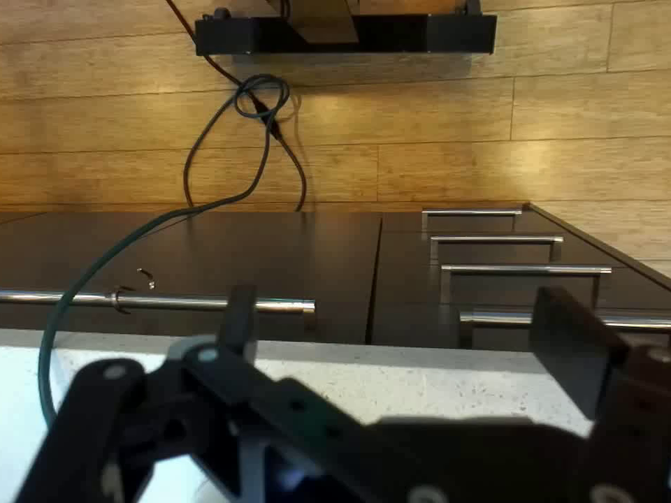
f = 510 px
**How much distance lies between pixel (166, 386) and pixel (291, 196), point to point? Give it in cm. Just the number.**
135.7

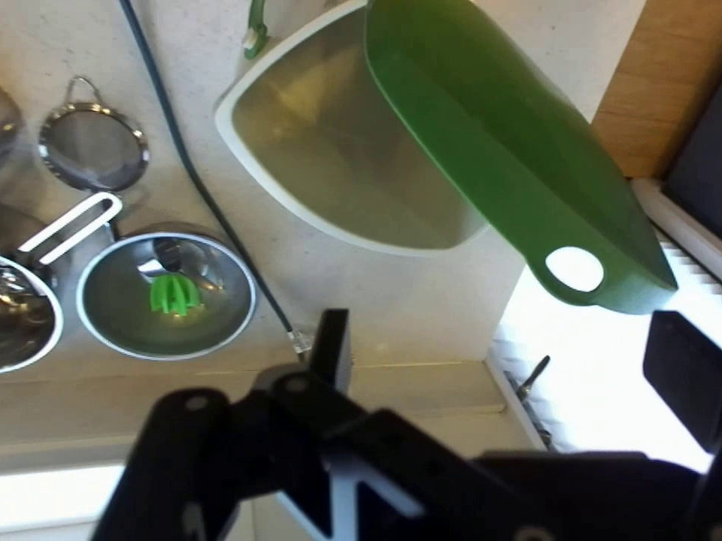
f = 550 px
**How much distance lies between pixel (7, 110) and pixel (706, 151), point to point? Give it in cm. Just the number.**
200.2

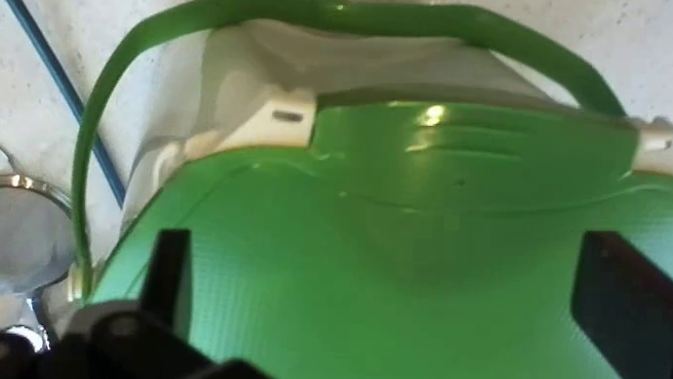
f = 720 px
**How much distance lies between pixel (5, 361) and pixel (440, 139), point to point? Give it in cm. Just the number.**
16.9

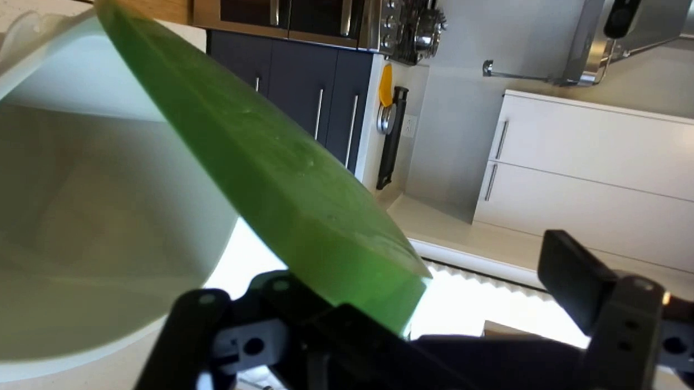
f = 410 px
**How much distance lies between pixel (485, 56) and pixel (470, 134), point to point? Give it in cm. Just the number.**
39.0

